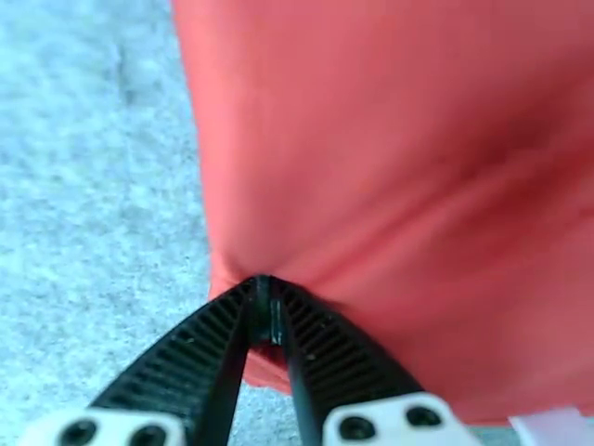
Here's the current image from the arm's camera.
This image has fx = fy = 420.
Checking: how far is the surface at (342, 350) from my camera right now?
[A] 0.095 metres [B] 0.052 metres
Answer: [A] 0.095 metres
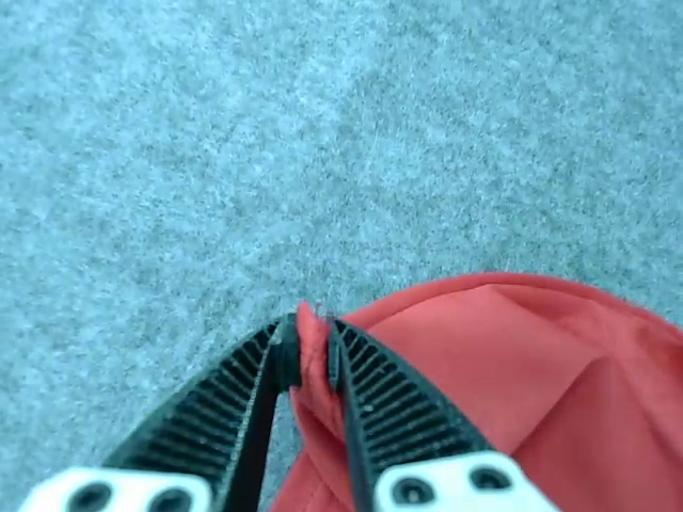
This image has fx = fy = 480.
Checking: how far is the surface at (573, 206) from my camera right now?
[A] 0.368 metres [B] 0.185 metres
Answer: [B] 0.185 metres
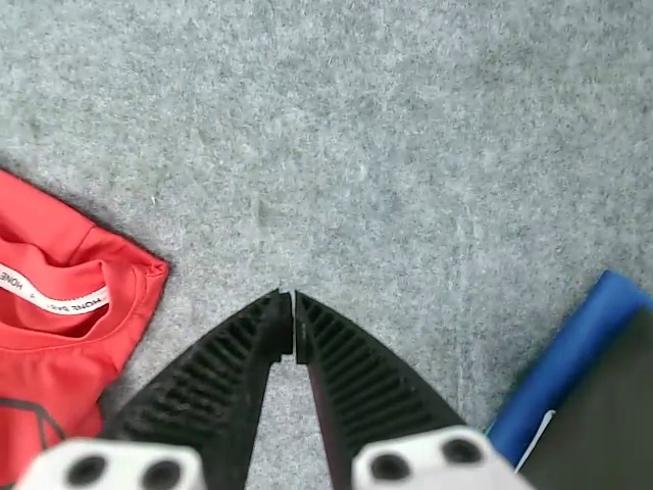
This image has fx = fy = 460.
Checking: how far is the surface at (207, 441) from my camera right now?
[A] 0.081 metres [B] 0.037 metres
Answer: [A] 0.081 metres
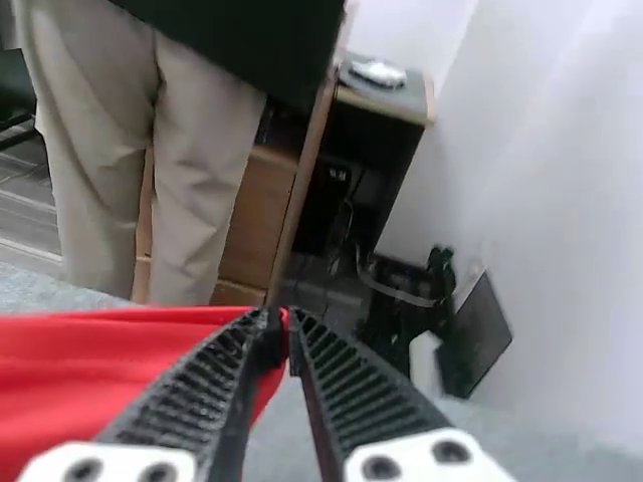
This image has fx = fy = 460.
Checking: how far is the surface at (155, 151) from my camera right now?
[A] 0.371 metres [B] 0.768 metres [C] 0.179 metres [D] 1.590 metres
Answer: [B] 0.768 metres
